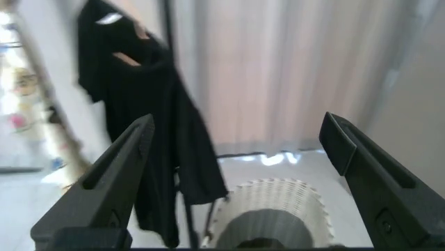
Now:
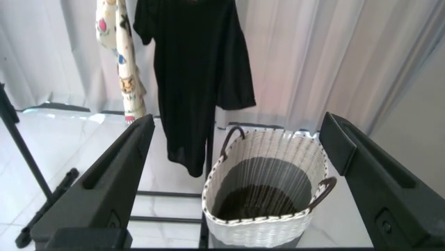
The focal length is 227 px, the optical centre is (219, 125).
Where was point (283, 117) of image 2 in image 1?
[262, 142]
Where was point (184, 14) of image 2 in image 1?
[128, 88]
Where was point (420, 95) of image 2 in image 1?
[399, 109]
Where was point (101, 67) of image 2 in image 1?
hidden
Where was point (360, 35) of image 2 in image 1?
[328, 51]
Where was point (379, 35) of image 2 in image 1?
[346, 48]
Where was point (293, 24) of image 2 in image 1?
[259, 48]
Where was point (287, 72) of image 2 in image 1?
[260, 97]
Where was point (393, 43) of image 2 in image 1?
[360, 55]
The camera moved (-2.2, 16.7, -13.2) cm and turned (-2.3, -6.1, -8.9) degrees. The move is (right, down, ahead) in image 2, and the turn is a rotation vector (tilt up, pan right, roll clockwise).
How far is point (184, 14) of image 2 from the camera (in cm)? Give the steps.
Same point in image 1: (128, 88)
Lens distortion: small
Without the rotation = (128, 88) rotated by (2.3, 6.1, 8.9) degrees = (162, 69)
Shift in y = 69 - 14 = 55 px
Pixels from centre = 69 - 125 = -56 px
Depth = (focal length * move down - pixels from centre * move ahead) / shift = (227 * 16.7 - (-56) * (-13.2)) / 55 = (3790.9 - 739.2) / 55 = 3051.7 / 55 = 55.5 cm
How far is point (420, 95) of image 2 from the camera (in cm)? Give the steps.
Same point in image 1: (399, 109)
Lens distortion: small
Without the rotation = (399, 109) rotated by (2.3, 6.1, 8.9) degrees = (443, 131)
Shift in y = 131 - 95 = 36 px
Pixels from centre = 131 - 125 = 6 px
Depth = (focal length * move down - pixels from centre * move ahead) / shift = (227 * 16.7 - 6 * (-13.2)) / 36 = (3790.9 - (-79.2)) / 36 = 3870.1 / 36 = 107.5 cm
